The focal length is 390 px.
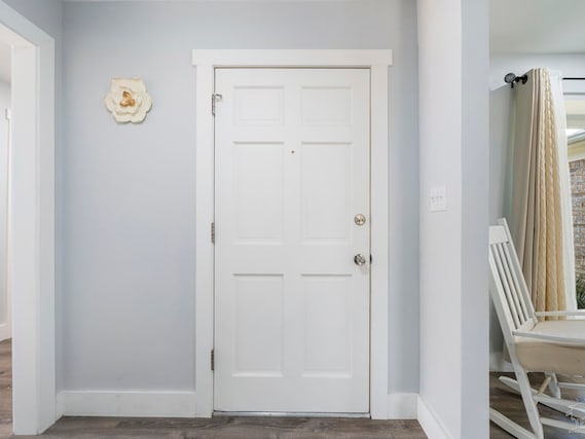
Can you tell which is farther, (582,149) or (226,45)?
(582,149)

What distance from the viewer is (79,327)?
7.28 feet

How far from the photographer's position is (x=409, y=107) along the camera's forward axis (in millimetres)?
2174

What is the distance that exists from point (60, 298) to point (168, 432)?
94 centimetres

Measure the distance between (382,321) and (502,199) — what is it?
57.1 inches

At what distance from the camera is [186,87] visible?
2195 millimetres

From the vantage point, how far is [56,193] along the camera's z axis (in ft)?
7.13

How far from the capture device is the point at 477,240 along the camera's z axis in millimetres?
1585

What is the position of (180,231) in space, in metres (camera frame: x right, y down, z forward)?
(-0.63, 0.07, 2.20)

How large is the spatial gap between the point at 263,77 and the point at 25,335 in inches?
73.0

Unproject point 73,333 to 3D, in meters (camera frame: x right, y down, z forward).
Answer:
(-1.24, 0.64, 2.22)

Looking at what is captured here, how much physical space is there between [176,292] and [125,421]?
732mm

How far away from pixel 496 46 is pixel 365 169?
151 centimetres

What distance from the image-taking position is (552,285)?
261cm

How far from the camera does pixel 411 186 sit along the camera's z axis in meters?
2.17

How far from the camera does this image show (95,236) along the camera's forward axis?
2.22 meters

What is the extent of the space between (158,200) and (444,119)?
1545 millimetres

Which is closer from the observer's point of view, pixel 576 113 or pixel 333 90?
pixel 333 90

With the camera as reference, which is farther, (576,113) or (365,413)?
(576,113)

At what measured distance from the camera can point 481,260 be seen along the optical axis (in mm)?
1587

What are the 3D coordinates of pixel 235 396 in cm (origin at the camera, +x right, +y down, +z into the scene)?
(-32, 100, 221)
